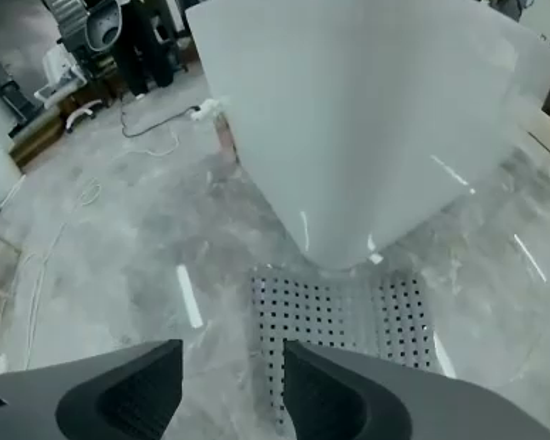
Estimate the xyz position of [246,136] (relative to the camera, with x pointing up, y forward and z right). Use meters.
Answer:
(0.248, 0.620, -0.080)

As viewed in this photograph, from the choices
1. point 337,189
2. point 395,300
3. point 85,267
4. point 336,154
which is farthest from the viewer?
point 85,267

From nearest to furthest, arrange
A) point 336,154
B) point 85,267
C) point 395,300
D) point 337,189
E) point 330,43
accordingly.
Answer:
point 330,43
point 336,154
point 337,189
point 395,300
point 85,267

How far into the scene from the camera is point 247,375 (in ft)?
1.416

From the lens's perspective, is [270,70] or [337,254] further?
[337,254]

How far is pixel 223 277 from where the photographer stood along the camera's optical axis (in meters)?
0.586

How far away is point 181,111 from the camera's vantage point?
130.0 cm

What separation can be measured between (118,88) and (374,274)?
2.966 meters

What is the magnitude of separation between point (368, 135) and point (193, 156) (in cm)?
85.8

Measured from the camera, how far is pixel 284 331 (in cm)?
46.0

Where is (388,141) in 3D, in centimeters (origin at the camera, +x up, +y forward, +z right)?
(11.2, 29.1, 16.3)

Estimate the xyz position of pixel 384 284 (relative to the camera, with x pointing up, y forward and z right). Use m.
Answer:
(-0.165, 0.538, 0.292)

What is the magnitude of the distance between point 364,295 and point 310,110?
45.6 cm

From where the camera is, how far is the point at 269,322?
1.553ft

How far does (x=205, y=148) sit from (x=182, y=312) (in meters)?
0.763

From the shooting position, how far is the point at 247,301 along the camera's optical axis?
1.776 feet

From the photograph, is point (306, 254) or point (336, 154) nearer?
point (336, 154)

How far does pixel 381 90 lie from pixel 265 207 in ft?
1.748

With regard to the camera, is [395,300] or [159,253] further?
[159,253]

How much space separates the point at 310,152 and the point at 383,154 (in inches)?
4.26

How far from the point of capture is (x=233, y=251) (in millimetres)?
632

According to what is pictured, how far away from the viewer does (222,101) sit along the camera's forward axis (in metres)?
0.676

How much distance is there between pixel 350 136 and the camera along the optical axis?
269 mm
